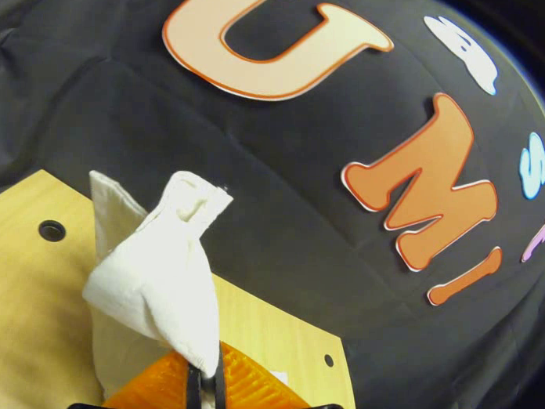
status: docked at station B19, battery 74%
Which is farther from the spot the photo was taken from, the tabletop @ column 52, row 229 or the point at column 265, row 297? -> In terms of distance to the camera, between the tabletop @ column 52, row 229 and the point at column 265, row 297 the larger belongs to the point at column 265, row 297.
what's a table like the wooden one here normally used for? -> it's normally used as a flat surface for working or putting things on.
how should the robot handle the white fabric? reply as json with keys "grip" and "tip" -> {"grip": "gentle but firm pinch", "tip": "move slowly so it doesn't slip or snag"}
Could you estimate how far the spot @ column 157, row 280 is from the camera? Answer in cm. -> From the lens, the spot @ column 157, row 280 is about 9.7 cm away.
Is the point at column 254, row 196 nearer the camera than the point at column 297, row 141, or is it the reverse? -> From the camera's viewpoint, the closer of the point at column 254, row 196 and the point at column 297, row 141 is the point at column 297, row 141.
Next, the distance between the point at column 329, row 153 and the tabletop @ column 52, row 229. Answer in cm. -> The tabletop @ column 52, row 229 lies at a distance from the point at column 329, row 153 of about 52.9 cm.
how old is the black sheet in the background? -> i can't tell its age from a photo.
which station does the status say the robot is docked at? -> station B19
